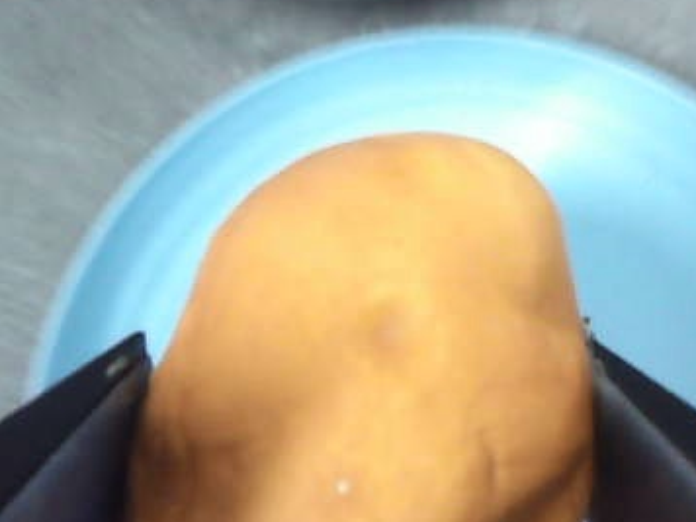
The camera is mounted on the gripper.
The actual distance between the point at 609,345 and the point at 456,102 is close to 0.074 metres.
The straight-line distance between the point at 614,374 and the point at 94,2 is 0.208 metres.
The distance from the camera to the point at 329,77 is 0.231 metres.
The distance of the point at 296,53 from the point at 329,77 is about 0.028 metres.
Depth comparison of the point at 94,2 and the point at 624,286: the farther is the point at 94,2.
